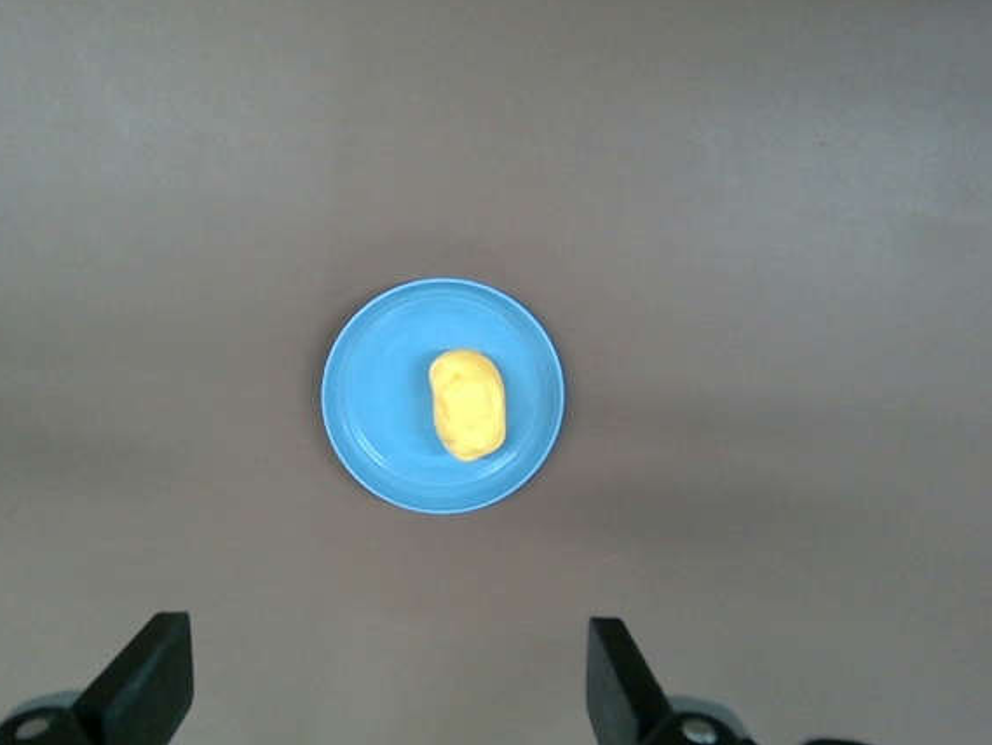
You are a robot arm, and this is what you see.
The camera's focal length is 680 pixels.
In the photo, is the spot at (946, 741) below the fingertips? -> yes
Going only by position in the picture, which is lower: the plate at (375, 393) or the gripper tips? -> the gripper tips
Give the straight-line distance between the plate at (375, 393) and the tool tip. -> 41.2 centimeters
